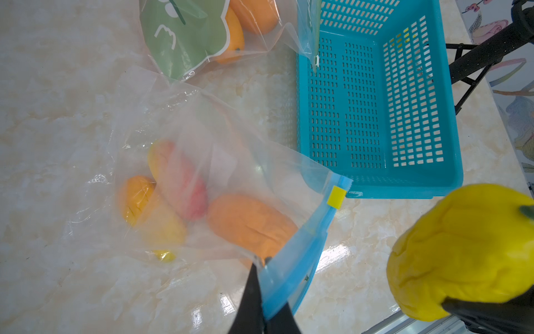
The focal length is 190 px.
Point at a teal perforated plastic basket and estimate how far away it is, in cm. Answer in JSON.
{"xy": [377, 117], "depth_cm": 38.3}
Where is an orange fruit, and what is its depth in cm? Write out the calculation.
Pixel: (256, 13)
Opposite edges: (237, 17), (279, 17)
Span in the image = 279 − 237 = 42 px
True span ≈ 5.8 cm
Depth = focal length × true span / span in the image = 190 × 5.8 / 42 = 26.2 cm
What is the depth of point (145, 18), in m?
0.224
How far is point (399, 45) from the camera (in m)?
0.374
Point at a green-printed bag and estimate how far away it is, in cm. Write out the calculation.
Pixel: (195, 32)
Opposite edges: (144, 39), (317, 39)
Span in the image = 317 − 144 = 173 px
True span ≈ 22.2 cm
Depth = focal length × true span / span in the image = 190 × 22.2 / 173 = 24.4 cm
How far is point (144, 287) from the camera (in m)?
0.267
